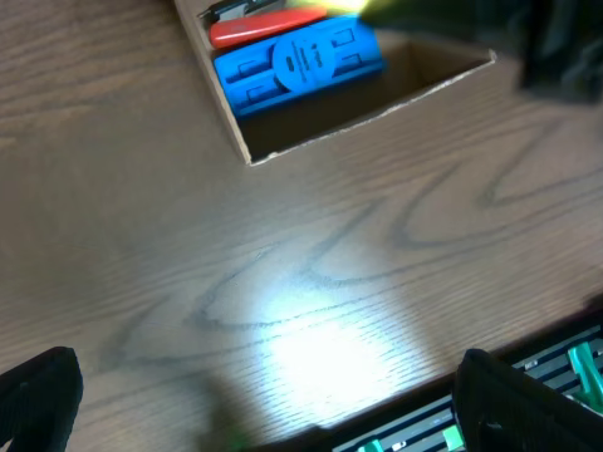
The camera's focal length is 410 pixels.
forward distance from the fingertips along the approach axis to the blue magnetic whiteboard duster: 296 millimetres
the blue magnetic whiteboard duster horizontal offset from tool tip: 41 millimetres to the right
